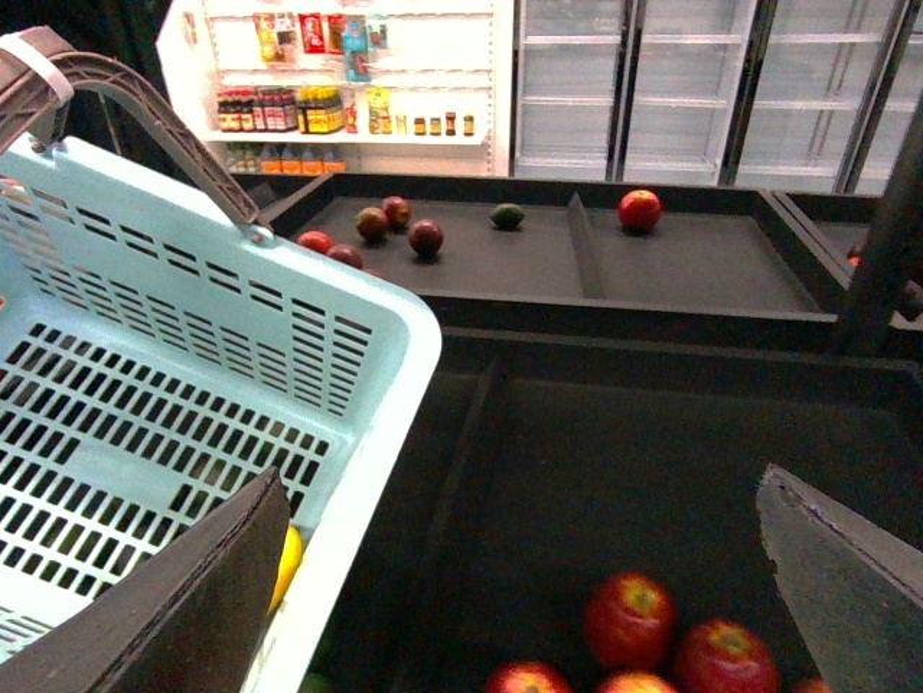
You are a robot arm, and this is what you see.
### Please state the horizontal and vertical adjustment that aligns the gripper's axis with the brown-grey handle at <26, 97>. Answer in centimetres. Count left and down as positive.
(18.5, -4.4)

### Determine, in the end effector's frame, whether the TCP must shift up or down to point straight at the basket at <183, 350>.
down

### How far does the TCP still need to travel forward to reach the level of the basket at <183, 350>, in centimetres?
32.8

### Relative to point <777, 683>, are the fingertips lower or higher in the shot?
higher

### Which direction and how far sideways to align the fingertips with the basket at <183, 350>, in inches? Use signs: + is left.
9.3

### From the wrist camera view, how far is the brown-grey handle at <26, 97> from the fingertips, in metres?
0.259

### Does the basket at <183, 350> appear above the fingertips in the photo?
yes

